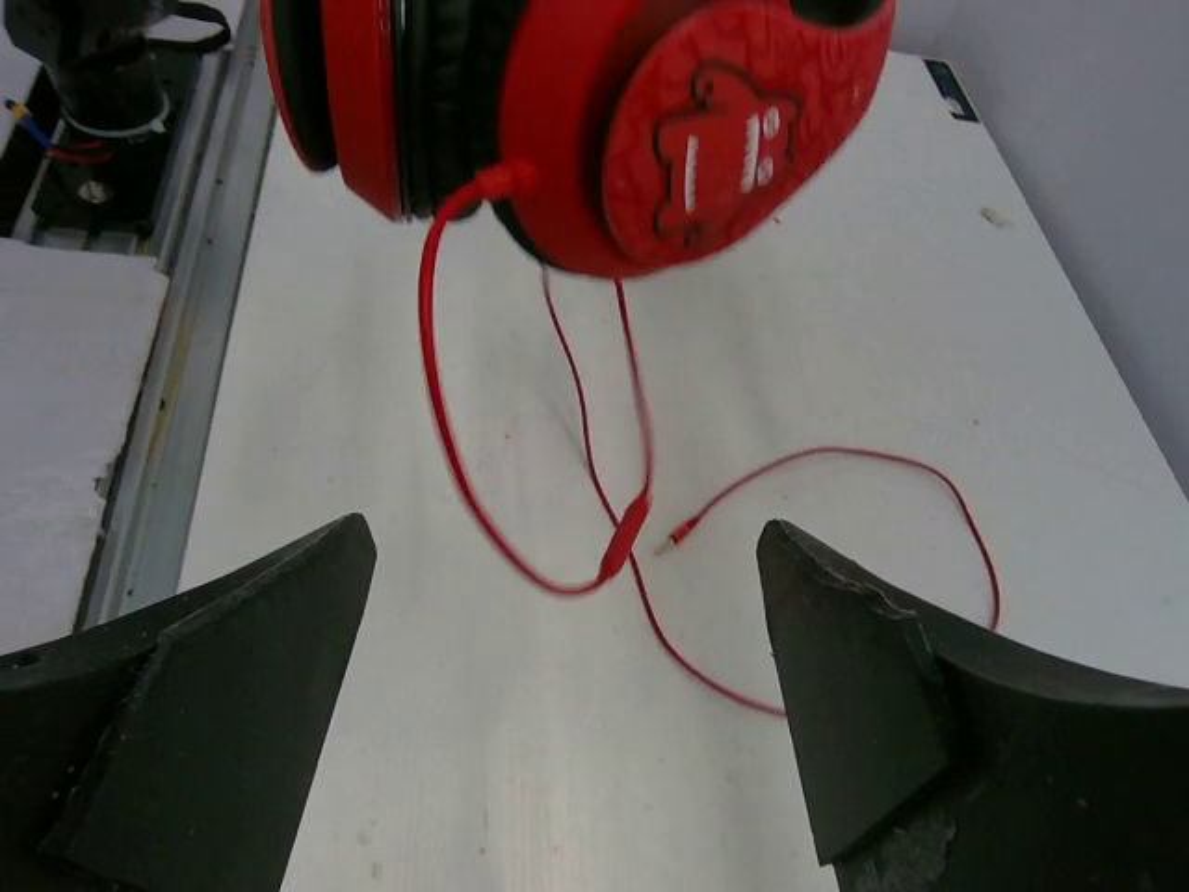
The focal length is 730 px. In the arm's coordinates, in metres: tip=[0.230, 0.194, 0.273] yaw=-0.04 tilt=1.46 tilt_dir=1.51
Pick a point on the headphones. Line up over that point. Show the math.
Headphones: at (666, 121)
Spot straight below the gripper: (458, 759)
Gap right in the picture ≈ 0.009 m
Gap up in the picture ≈ 0.074 m
Picture right, in the arm's axes = (cos(yaw), sin(yaw)) = (cos(-0.04), sin(-0.04)) = (0.999, -0.040)
Picture up, in the arm's axes = (-sin(yaw), cos(yaw)) = (0.040, 0.999)
Move = gap right * picture right + gap up * picture up = 0.009 * (0.999, -0.040) + 0.074 * (0.040, 0.999) = (0.012, 0.074) m
Target = tip + move = (0.230, 0.194) + (0.012, 0.074) = (0.242, 0.268) m
Length of the move = sqrt(0.012^2 + 0.074^2) = 0.075 m
Already lined up (within 0.02 m)? 0.075 >= 0.02, so no
